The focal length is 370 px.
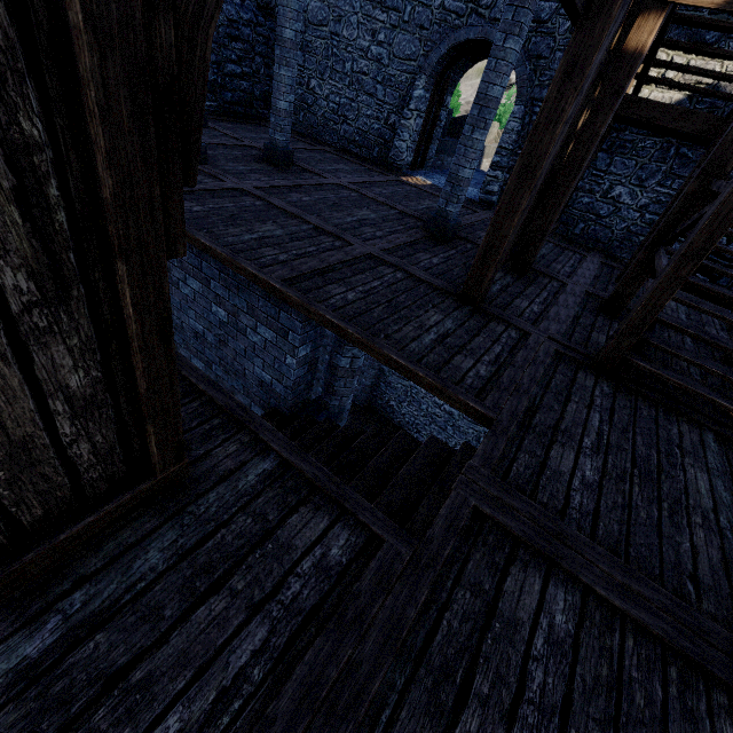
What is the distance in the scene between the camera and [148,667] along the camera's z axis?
1534mm

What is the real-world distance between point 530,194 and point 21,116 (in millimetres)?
4513

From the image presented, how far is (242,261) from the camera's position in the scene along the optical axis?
4.50 m

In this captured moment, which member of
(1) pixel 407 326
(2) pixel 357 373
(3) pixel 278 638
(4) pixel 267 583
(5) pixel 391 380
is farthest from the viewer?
(5) pixel 391 380

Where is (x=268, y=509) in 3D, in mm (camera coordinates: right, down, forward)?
(-584, 850, 2186)

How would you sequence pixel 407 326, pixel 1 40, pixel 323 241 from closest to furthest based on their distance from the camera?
1. pixel 1 40
2. pixel 407 326
3. pixel 323 241

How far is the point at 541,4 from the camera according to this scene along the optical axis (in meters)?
8.84

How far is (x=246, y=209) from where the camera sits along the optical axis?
19.9ft

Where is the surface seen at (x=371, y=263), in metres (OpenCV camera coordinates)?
(0.08, -1.54, 5.51)

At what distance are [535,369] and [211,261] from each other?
4309mm

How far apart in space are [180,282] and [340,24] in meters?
11.5

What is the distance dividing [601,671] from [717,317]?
179 inches

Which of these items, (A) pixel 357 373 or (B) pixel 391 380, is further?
(B) pixel 391 380

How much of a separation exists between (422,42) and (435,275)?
9.23m

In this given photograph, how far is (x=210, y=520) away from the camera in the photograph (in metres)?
2.05

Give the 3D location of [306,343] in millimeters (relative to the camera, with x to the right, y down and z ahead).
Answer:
(-772, -302, 4707)

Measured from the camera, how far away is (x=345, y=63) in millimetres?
11992

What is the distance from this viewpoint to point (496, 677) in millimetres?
1800

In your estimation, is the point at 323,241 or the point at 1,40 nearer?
the point at 1,40

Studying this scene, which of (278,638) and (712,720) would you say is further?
(712,720)

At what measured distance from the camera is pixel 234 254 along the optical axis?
15.1 ft

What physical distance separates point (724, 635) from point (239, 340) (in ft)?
17.7

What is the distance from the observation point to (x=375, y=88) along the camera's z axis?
1178 cm
